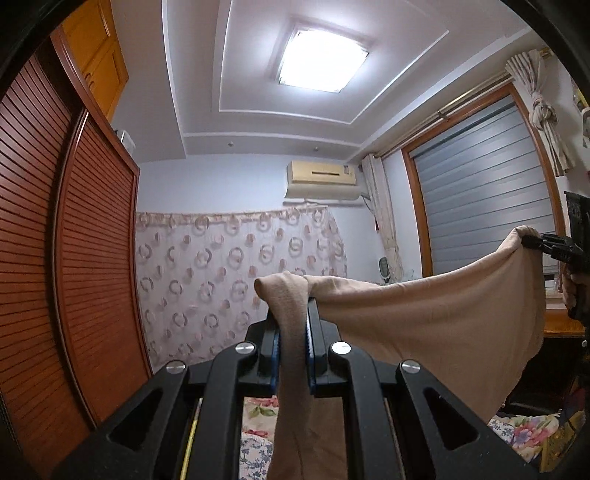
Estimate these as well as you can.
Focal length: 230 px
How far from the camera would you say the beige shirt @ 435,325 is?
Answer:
Roughly 12 centimeters.
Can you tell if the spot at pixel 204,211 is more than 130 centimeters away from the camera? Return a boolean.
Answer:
true
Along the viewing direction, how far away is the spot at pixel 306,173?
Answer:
The depth is 232 centimeters.
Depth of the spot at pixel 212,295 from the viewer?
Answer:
Roughly 204 centimeters.
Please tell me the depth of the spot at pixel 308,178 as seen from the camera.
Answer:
Roughly 232 centimeters.
